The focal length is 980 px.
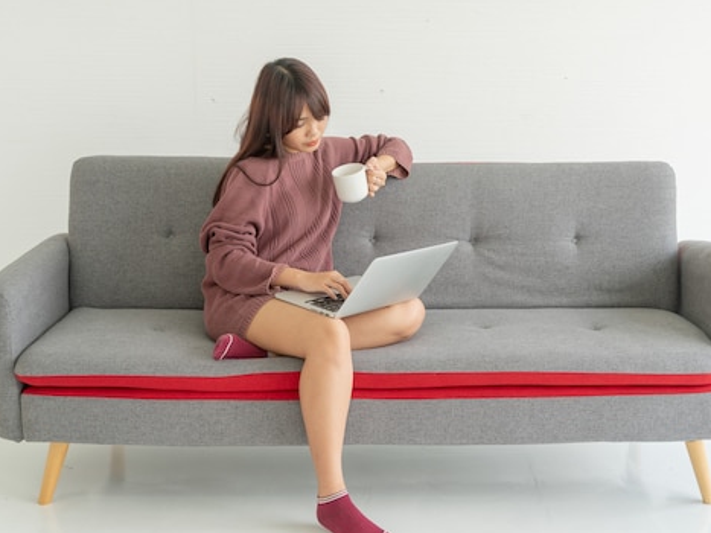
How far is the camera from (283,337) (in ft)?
7.62

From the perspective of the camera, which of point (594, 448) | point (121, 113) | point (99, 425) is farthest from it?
point (121, 113)

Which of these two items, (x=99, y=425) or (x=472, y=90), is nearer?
(x=99, y=425)

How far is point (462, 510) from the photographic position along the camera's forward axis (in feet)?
7.76

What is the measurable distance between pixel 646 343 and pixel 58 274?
1.56 m

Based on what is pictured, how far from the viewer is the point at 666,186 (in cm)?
278

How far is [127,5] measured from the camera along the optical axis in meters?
3.20

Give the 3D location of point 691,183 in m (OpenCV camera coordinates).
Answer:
(1.14, -0.28, 3.28)

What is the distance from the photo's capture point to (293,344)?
2303 mm

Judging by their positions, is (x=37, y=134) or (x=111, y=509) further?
(x=37, y=134)

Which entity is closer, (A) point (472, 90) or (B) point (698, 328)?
(B) point (698, 328)

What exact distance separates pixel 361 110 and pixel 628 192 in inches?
37.3

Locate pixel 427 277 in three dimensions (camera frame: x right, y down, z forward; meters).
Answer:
(0.18, 0.03, 2.49)

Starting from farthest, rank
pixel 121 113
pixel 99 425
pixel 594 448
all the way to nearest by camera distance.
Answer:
pixel 121 113, pixel 594 448, pixel 99 425

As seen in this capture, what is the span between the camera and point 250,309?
241 centimetres

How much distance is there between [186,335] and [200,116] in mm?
1018

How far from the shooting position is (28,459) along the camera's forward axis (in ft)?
9.01

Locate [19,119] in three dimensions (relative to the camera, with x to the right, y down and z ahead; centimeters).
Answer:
(-112, -49, 328)

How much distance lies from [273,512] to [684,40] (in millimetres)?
2034

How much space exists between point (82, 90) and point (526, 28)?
147cm

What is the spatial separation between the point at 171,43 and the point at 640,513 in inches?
80.9

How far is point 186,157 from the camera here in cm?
285

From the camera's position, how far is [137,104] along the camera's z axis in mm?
3266
